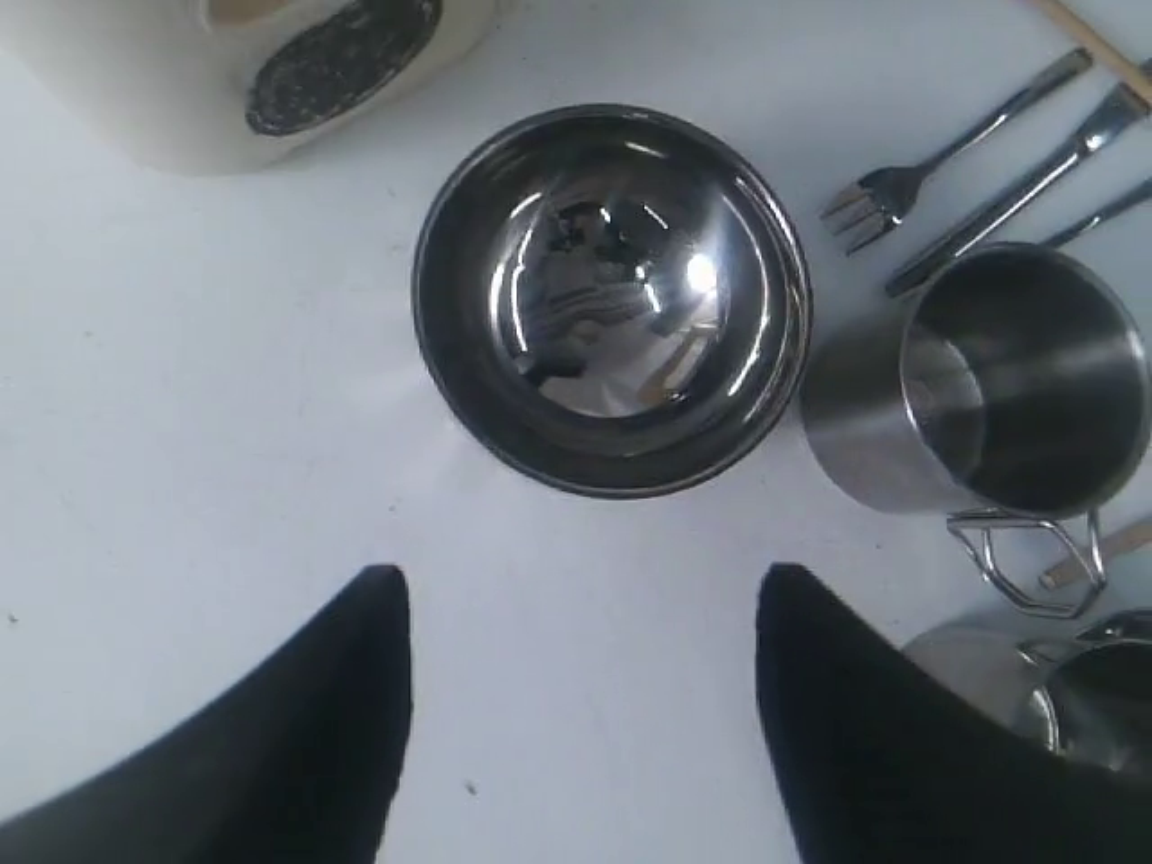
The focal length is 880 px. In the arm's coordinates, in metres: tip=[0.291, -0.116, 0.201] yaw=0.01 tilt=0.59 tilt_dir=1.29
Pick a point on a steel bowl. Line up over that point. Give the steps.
Steel bowl: pixel (614, 296)
Where the gripper would land: (475, 597)
Error right in the image ≈ 0.038 m
Error up in the image ≈ 0.093 m
Image right, in the arm's axes = (cos(yaw), sin(yaw)) = (cos(0.01), sin(0.01)) = (1.000, 0.010)
Image up, in the arm's axes = (-sin(yaw), cos(yaw)) = (-0.010, 1.000)
Move = error right * image right + error up * image up = 0.038 * (1.000, 0.010) + 0.093 * (-0.010, 1.000) = (0.037, 0.093) m
New position = tip + move = (0.291, -0.116) + (0.037, 0.093) = (0.328, -0.023) m
Length of the move = sqrt(0.037^2 + 0.093^2) = 0.100 m
Lined up before moving (within 0.02 m)? 0.100 >= 0.02, so no
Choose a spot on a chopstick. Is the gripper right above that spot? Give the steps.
Chopstick: pixel (1122, 71)
Where the gripper would land: (475, 597)
Error right in the image ≈ 0.267 m
Error up in the image ≈ 0.216 m
Image right, in the arm's axes = (cos(yaw), sin(yaw)) = (cos(0.01), sin(0.01)) = (1.000, 0.010)
Image up, in the arm's axes = (-sin(yaw), cos(yaw)) = (-0.010, 1.000)
Move = error right * image right + error up * image up = 0.267 * (1.000, 0.010) + 0.216 * (-0.010, 1.000) = (0.265, 0.219) m
New position = tip + move = (0.291, -0.116) + (0.265, 0.219) = (0.556, 0.103) m
Length of the move = sqrt(0.265^2 + 0.219^2) = 0.344 m
Lined up (within 0.02 m)? 0.344 >= 0.02, so no
